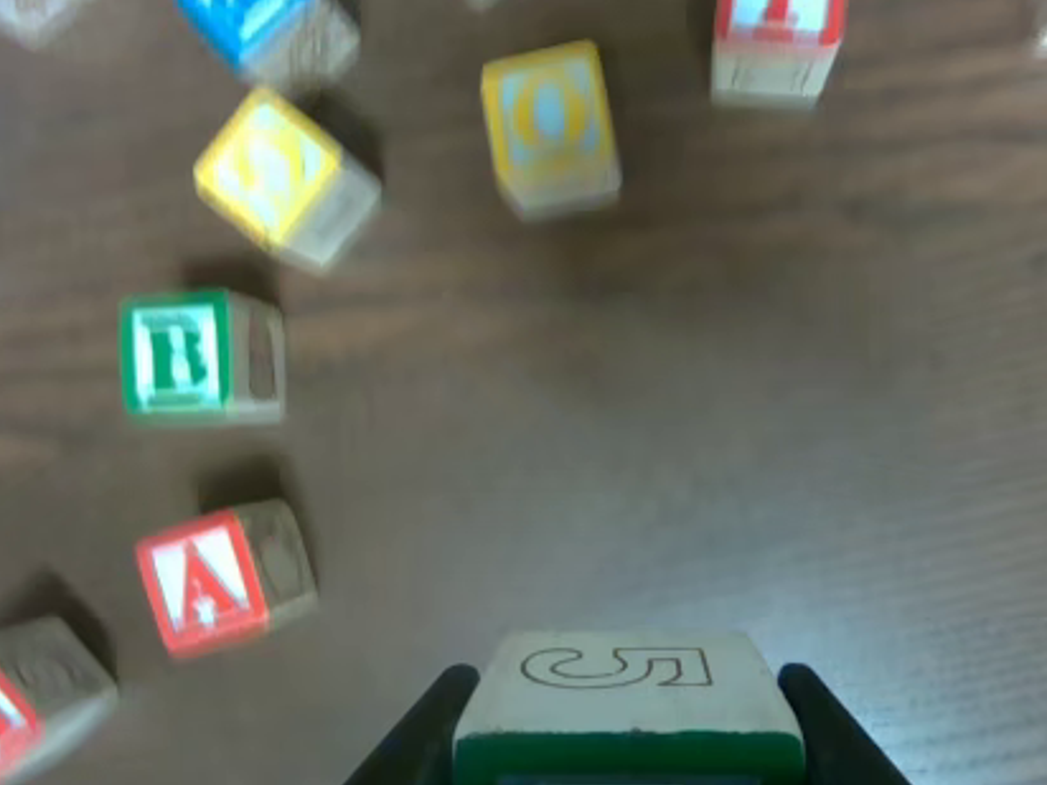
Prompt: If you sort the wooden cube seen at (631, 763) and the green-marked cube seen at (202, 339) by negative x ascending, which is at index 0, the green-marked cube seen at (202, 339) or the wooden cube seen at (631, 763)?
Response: the wooden cube

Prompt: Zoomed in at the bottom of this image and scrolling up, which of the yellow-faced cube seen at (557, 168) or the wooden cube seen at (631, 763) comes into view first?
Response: the wooden cube

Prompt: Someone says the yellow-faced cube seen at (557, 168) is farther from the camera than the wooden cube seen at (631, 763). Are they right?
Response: yes

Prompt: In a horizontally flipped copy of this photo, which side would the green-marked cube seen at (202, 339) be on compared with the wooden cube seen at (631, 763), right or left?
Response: right

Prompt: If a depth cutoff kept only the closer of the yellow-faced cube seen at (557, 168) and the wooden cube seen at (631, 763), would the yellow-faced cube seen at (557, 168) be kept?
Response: no

